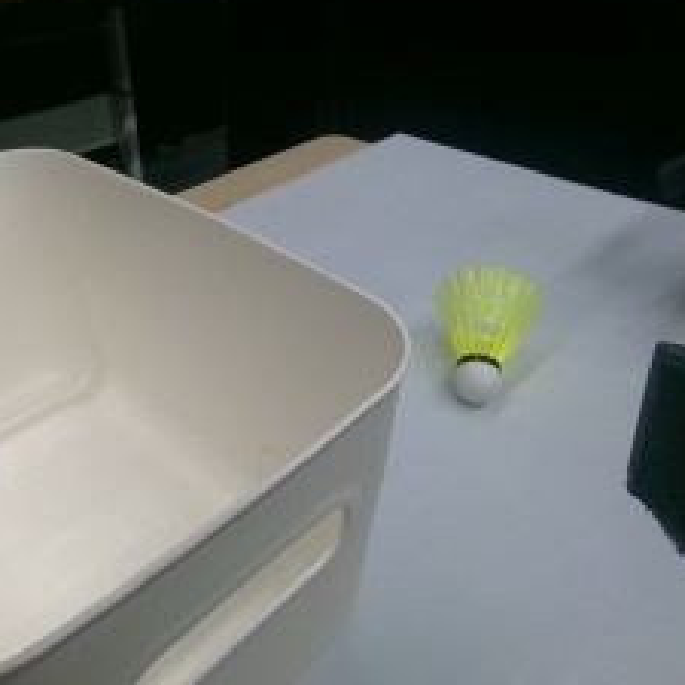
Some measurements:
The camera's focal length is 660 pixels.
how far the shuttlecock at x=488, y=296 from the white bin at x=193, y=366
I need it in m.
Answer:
0.198m
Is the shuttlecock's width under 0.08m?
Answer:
yes
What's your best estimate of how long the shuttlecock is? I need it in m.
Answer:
0.075m
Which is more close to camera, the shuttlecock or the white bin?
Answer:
the white bin
